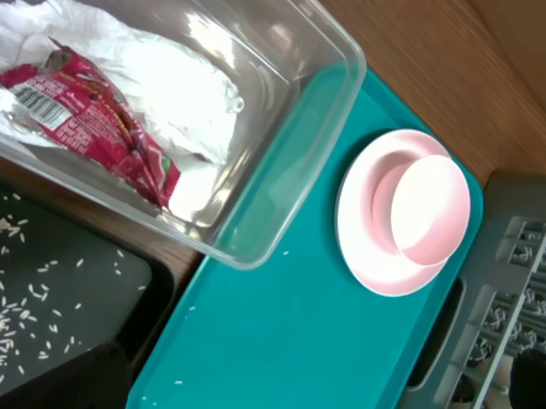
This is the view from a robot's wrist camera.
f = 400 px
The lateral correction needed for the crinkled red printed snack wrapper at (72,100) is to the left.
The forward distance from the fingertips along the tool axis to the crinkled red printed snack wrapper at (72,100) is 7.2 in.
